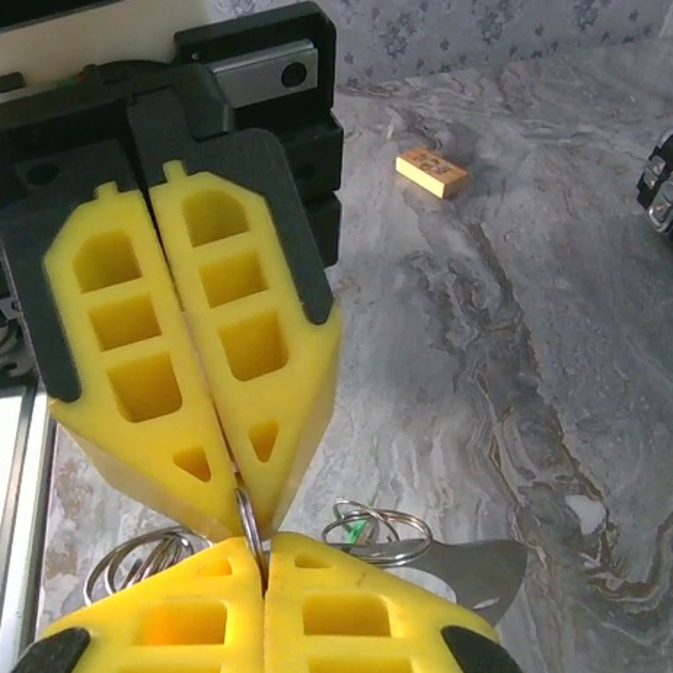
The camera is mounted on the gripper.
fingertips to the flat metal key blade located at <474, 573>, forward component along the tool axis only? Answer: Roughly 0.134 m.
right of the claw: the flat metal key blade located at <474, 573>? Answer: Yes.
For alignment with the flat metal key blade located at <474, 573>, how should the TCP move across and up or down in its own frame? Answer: Right 0.105 m, down 0.145 m.
